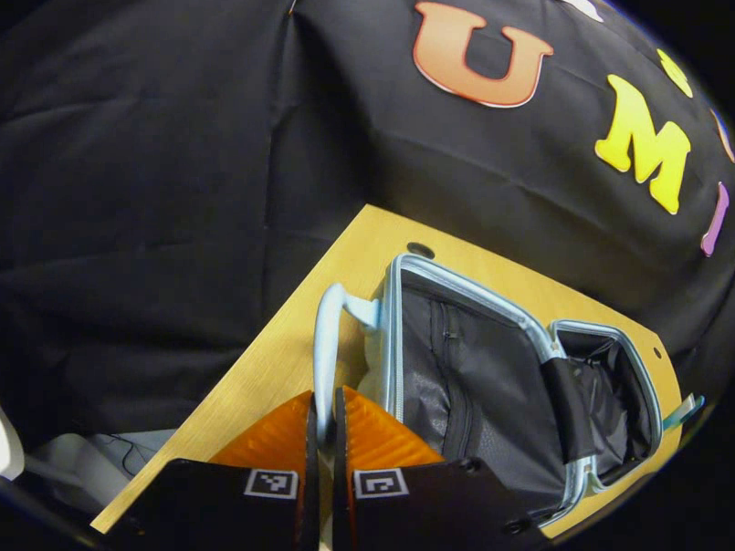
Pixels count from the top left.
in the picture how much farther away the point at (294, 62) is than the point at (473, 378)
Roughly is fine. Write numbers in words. Twenty centimetres
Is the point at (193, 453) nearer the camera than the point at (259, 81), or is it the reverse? The point at (193, 453)
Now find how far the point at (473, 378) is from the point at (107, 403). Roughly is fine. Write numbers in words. Seventy-one centimetres
